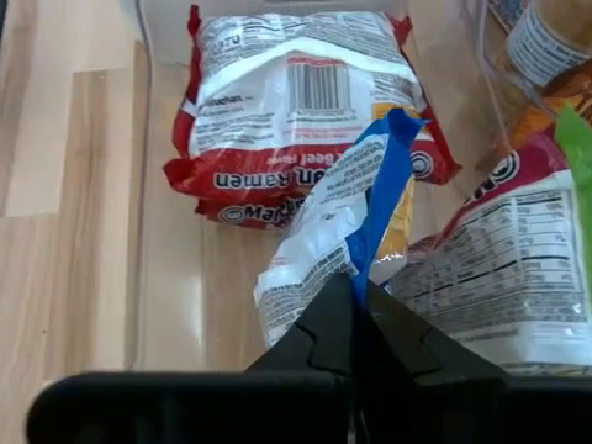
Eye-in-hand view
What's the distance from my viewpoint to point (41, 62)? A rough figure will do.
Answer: 306mm
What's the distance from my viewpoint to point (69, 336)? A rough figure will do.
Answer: 236mm
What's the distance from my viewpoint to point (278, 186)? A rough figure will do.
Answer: 196mm
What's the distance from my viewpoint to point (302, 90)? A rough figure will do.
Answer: 186mm
